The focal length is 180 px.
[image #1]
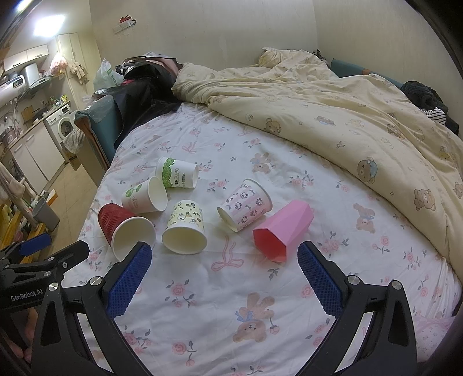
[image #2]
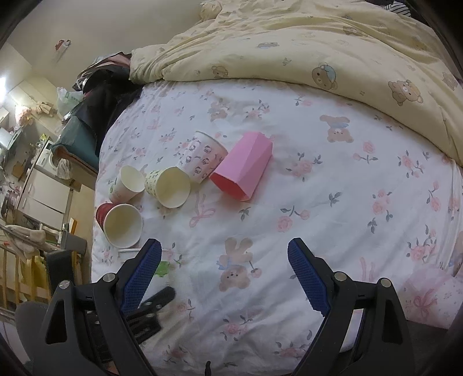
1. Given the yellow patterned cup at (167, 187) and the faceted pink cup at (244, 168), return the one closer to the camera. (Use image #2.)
Looking at the yellow patterned cup at (167, 187) and the faceted pink cup at (244, 168), what sits nearer the lens is the faceted pink cup.
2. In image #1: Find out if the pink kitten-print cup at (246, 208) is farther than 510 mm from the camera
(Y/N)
N
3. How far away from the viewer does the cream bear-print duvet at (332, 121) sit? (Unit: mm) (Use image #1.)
The cream bear-print duvet at (332, 121) lies at roughly 378 mm from the camera.
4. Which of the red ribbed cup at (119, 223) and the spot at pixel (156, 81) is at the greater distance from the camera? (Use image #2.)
Between the red ribbed cup at (119, 223) and the spot at pixel (156, 81), the greater distance from the camera belongs to the spot at pixel (156, 81).
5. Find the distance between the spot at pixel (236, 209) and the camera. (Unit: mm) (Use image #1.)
The camera's distance to the spot at pixel (236, 209) comes out to 267 mm.
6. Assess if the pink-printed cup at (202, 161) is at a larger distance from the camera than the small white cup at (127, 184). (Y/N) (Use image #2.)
N
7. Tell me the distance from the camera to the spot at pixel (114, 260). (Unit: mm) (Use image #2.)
The distance between the lens and the spot at pixel (114, 260) is 321 mm.
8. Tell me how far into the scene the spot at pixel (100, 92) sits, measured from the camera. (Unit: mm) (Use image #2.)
The z-distance from the camera to the spot at pixel (100, 92) is 670 mm.
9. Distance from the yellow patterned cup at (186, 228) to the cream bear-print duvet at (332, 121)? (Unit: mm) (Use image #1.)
The distance of the cream bear-print duvet at (332, 121) from the yellow patterned cup at (186, 228) is about 433 mm.
